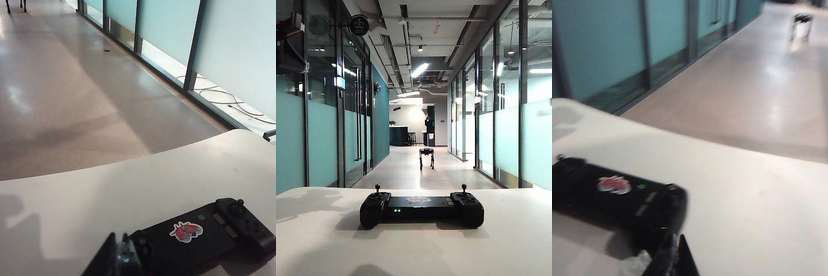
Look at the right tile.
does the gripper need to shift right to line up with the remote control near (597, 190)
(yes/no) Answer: No.
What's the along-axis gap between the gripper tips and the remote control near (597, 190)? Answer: 207 mm.
